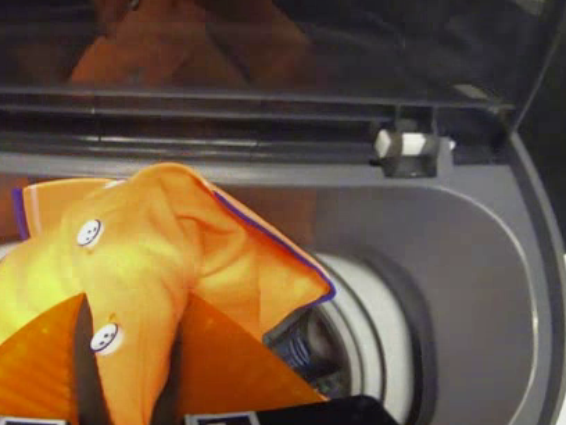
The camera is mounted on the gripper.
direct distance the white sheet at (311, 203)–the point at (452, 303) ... no white sheet visible
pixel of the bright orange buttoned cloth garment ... (138, 260)
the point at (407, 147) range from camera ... 244 mm
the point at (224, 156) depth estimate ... 227 mm
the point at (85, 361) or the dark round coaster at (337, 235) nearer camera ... not in frame
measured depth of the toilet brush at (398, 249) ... not in frame
